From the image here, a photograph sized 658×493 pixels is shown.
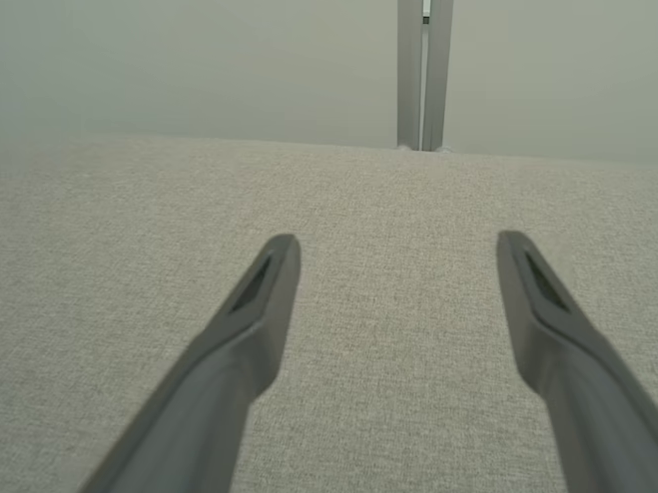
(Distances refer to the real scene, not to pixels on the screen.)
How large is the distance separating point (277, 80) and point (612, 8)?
1.616 ft

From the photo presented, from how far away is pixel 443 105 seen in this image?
733mm

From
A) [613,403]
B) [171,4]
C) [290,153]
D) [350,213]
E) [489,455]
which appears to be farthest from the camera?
[171,4]

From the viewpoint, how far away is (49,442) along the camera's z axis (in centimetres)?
23.8

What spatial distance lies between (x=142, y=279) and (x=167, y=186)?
0.125 m

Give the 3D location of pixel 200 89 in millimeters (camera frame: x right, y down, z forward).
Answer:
(-207, -256, 806)

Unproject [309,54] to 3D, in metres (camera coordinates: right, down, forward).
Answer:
(-0.029, -0.291, 0.731)

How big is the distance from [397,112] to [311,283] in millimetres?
520

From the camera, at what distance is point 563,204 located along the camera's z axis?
1.211 ft

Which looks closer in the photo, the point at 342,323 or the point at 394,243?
the point at 342,323

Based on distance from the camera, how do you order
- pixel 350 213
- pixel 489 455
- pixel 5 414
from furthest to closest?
pixel 350 213, pixel 5 414, pixel 489 455

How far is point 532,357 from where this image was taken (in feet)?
0.275

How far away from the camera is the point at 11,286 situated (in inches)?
12.72

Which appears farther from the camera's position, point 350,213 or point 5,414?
point 350,213

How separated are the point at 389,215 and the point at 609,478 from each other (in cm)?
30.9

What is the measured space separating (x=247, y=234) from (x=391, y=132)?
484 mm

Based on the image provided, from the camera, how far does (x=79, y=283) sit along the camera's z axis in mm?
320

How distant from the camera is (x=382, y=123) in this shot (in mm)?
769

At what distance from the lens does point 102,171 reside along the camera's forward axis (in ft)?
1.483

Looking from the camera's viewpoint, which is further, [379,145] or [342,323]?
[379,145]

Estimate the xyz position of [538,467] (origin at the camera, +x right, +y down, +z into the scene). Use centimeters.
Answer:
(8.9, 9.3, 20.6)

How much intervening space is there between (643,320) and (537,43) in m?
0.517

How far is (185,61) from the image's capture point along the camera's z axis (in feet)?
2.570
